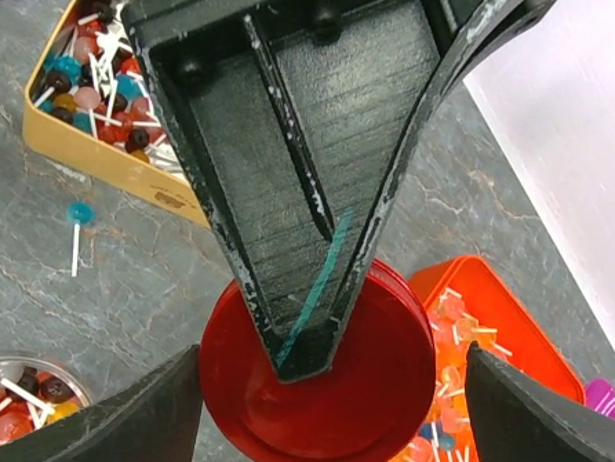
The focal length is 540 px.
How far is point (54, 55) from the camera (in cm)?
32.9
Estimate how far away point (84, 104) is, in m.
0.33
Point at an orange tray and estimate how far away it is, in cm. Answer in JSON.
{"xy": [468, 275], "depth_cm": 45.9}
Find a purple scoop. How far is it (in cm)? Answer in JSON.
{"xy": [601, 396], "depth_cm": 50.3}
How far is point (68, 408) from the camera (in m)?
0.25
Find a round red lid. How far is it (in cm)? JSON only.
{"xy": [335, 424], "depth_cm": 14.1}
